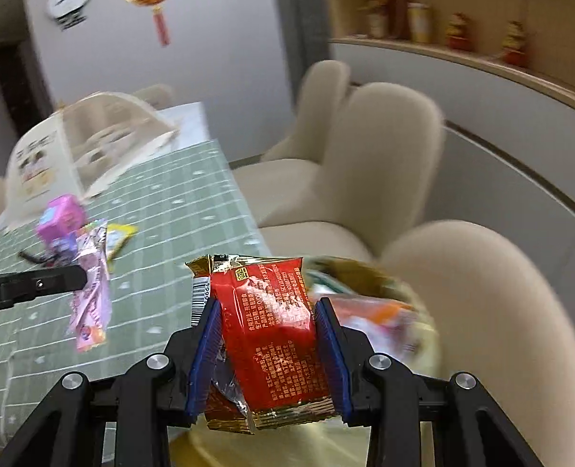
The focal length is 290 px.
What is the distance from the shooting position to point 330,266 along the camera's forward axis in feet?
1.150

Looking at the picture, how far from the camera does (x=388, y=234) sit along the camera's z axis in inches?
25.99

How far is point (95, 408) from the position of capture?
0.057 meters

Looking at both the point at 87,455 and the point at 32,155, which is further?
the point at 32,155

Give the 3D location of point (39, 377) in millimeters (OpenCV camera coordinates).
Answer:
(-330, 197, 252)

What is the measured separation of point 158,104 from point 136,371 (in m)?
1.736

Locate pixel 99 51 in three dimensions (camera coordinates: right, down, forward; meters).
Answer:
(-1.323, -1.320, 1.482)

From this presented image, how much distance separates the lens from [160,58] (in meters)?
1.679

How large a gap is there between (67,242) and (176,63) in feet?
6.121

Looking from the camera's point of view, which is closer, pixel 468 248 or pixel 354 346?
pixel 354 346

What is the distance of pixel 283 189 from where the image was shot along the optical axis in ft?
3.678

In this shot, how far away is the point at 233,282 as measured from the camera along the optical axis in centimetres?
12.7

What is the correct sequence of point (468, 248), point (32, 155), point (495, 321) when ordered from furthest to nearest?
point (32, 155) → point (468, 248) → point (495, 321)

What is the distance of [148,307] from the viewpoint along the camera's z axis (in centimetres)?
34.1

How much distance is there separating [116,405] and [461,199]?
0.904m

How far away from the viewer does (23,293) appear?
0.427ft

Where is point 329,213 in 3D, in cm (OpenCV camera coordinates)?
(13.5, -6.6, 94.3)

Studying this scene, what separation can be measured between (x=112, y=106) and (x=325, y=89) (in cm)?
75.7

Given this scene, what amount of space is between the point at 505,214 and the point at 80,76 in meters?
2.520

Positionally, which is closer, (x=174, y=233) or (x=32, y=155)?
(x=174, y=233)

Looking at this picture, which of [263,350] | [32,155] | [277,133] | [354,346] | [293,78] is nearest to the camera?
[354,346]

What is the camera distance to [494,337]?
18.2cm

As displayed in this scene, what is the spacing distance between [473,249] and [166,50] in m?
2.192
